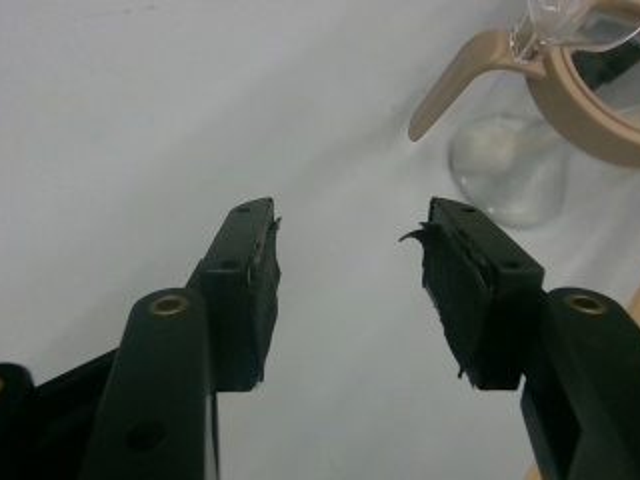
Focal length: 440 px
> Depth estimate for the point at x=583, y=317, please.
0.069m
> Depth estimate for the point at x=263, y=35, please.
0.262m
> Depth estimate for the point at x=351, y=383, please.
0.206m
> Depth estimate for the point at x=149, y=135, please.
0.229m
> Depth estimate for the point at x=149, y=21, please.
0.252m
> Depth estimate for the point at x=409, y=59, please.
0.275m
